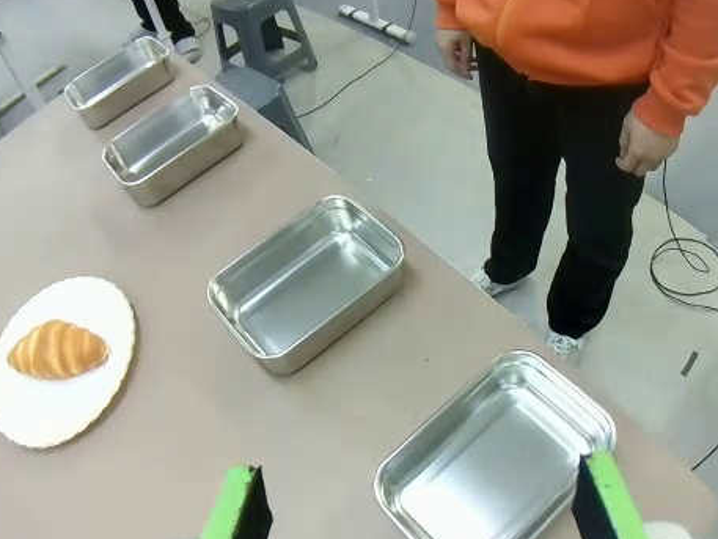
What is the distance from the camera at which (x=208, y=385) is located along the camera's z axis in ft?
1.821

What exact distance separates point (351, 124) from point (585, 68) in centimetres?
151.9

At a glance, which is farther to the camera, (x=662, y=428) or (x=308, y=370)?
(x=662, y=428)

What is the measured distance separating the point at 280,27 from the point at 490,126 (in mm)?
1731

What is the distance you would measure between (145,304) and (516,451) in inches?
17.31

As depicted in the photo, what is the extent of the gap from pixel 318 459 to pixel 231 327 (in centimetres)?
14.9

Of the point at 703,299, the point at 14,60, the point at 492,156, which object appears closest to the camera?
the point at 492,156

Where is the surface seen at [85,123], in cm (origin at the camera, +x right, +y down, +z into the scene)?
(-47.3, -25.9, 88.7)

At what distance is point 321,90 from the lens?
2306 millimetres

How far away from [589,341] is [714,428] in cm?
41.6

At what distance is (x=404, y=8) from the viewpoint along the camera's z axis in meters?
2.542

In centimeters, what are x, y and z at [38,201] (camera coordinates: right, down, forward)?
(-50.2, -11.4, 79.0)

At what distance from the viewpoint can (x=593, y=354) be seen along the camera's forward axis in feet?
4.622

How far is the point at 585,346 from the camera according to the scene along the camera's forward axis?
4.672 ft

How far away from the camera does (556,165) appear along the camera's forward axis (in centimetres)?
116.4

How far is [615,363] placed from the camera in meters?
1.379

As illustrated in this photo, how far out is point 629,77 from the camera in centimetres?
69.0

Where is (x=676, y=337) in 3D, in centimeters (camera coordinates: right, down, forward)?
(87.5, 17.4, 139.0)

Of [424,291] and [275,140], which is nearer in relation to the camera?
[424,291]

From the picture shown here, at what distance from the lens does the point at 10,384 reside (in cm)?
58.9

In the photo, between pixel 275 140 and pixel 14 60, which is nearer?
pixel 275 140

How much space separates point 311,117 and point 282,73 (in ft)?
1.034

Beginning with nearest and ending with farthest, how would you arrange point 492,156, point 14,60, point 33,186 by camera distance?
point 33,186 → point 492,156 → point 14,60
